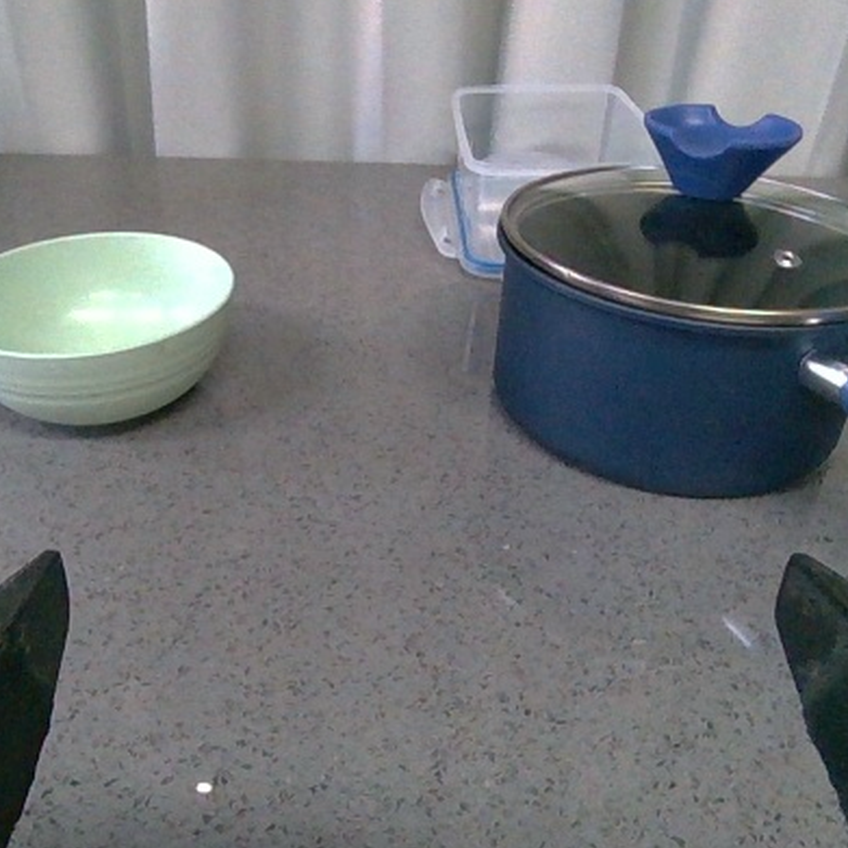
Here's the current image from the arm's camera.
Do I correct left or right to get aligned with the green bowl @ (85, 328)?
Left.
